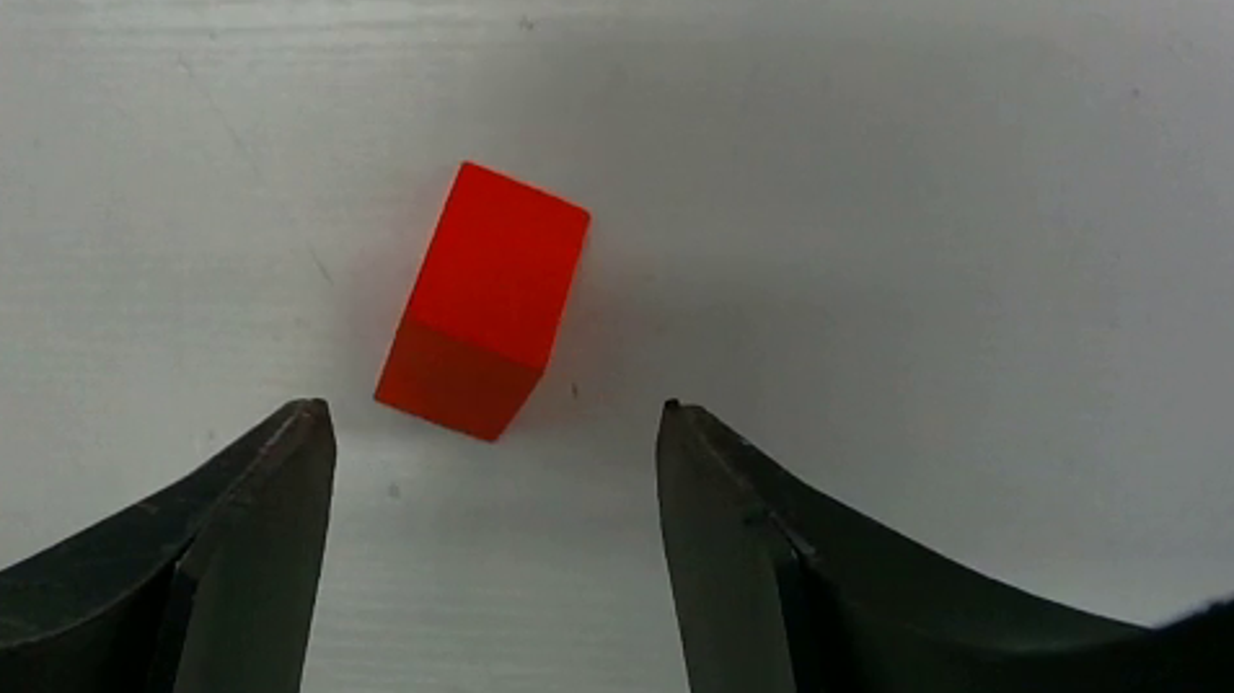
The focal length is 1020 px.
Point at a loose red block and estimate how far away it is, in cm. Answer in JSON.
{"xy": [487, 298], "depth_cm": 16.7}
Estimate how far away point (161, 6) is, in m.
0.176
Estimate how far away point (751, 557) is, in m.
0.093
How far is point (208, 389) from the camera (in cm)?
19.2
